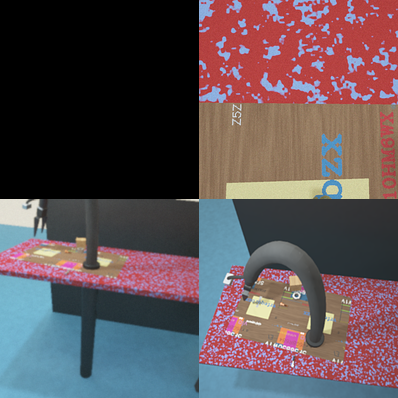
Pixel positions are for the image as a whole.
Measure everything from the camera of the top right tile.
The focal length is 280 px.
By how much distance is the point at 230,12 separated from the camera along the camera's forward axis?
233mm

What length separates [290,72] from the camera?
0.229 m

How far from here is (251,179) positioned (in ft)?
0.705

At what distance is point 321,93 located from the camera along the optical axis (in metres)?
0.228

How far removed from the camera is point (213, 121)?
220 millimetres

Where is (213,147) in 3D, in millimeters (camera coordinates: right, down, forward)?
(-64, 36, 217)

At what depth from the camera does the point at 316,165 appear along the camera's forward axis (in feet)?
0.717

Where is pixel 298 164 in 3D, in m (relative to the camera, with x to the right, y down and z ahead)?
(0.000, 0.051, 0.218)

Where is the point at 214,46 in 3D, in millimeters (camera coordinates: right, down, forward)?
(-66, -42, 229)

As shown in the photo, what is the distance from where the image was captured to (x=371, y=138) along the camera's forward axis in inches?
8.78

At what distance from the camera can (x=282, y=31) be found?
0.233 m

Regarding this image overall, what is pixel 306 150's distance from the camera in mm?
220
